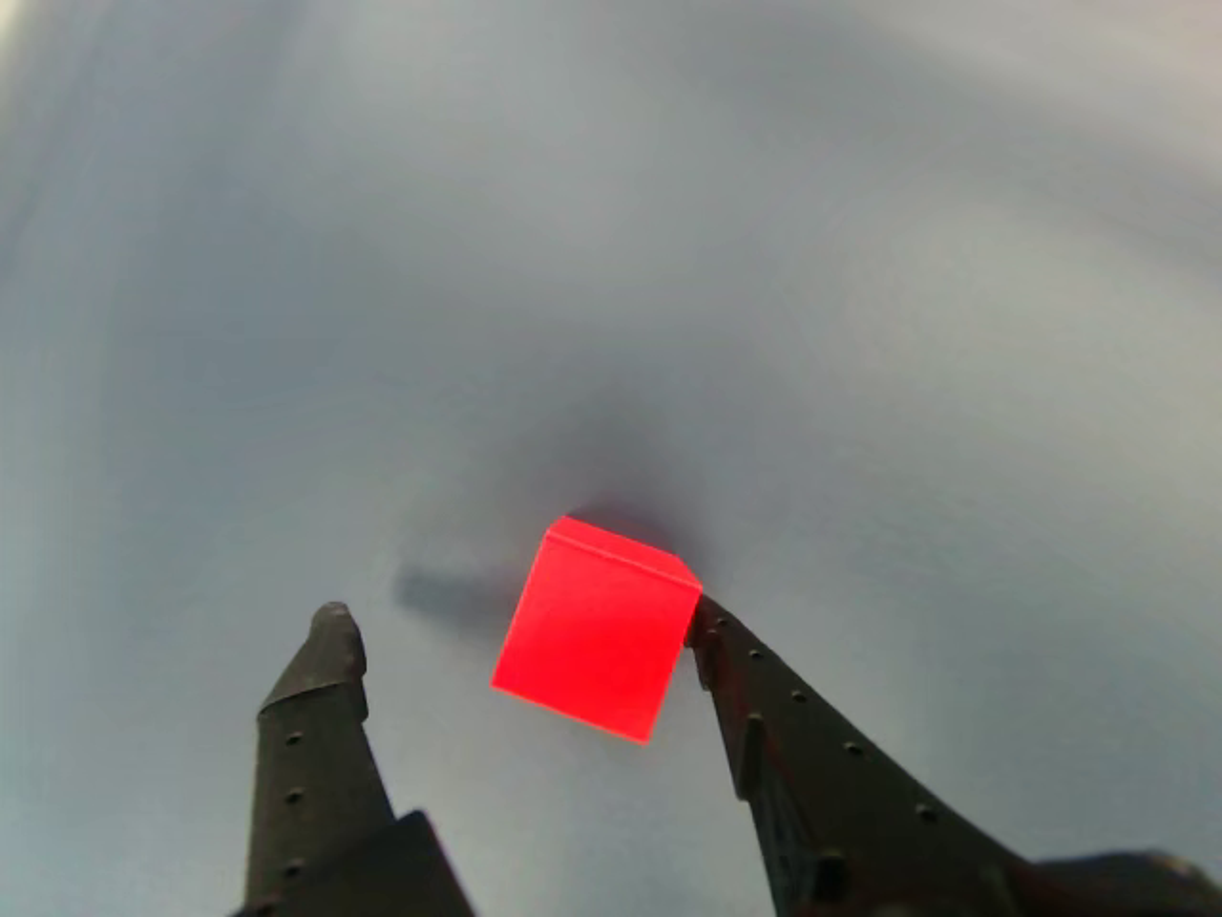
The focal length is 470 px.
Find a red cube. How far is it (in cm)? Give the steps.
Location: (596, 631)
Edges: (519, 598), (679, 657)
Size in the image = sqrt((679 - 519)^2 + (657 - 598)^2) = 171 px
True size: about 3.9 cm
Distance from the camera = focal length * true size / size in the image = 470 * 3.9 / 171 = 10.7 cm
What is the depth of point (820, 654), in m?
0.143
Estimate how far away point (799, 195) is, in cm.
14.4
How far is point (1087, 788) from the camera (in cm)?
14.7
